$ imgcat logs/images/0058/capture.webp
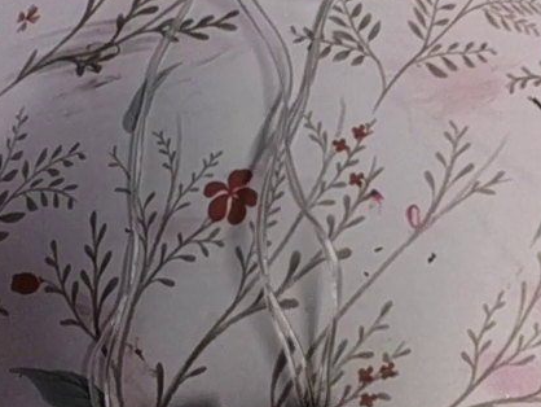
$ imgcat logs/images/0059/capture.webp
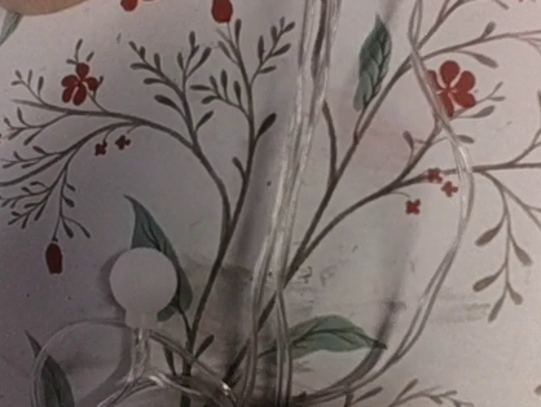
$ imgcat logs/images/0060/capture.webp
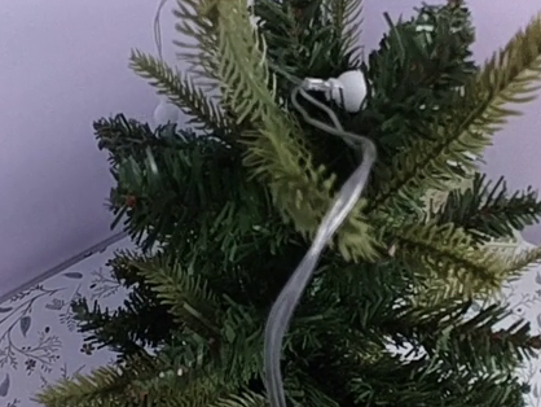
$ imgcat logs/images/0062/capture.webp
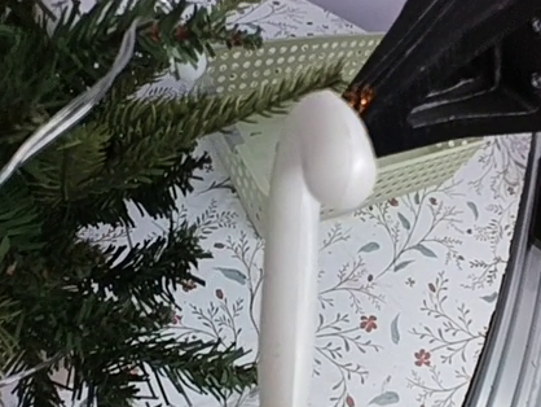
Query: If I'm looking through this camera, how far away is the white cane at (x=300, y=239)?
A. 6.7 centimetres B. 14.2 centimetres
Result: A
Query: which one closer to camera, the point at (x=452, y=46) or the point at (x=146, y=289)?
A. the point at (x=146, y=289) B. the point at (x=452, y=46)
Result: B
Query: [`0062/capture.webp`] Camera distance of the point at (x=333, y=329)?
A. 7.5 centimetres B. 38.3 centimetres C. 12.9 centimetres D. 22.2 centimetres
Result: B
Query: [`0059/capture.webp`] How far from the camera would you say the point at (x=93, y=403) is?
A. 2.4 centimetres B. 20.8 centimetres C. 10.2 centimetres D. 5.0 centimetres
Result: C
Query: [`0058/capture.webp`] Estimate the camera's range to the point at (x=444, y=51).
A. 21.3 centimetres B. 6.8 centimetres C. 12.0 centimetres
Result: C
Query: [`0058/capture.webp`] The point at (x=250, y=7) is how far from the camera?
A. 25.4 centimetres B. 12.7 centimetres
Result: B
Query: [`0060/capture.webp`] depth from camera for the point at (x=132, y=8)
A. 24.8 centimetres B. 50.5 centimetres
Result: B
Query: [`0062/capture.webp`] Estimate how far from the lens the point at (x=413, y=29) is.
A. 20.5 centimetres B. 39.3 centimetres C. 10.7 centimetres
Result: C
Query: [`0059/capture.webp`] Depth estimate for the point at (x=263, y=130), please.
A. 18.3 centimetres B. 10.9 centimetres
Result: B
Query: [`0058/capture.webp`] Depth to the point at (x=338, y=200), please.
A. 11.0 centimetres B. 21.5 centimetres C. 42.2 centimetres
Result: A
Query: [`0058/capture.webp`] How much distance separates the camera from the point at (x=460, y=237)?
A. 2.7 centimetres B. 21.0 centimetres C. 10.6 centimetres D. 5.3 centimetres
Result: C
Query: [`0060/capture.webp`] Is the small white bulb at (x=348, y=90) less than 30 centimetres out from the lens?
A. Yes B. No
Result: A
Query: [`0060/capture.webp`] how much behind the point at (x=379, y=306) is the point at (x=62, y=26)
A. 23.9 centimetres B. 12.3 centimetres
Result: A
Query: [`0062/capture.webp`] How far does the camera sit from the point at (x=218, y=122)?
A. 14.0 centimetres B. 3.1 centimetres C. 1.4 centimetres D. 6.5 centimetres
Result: A
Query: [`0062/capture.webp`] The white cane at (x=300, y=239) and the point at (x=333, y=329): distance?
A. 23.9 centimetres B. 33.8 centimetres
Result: B
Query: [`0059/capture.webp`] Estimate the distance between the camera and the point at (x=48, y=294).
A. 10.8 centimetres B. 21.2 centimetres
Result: A
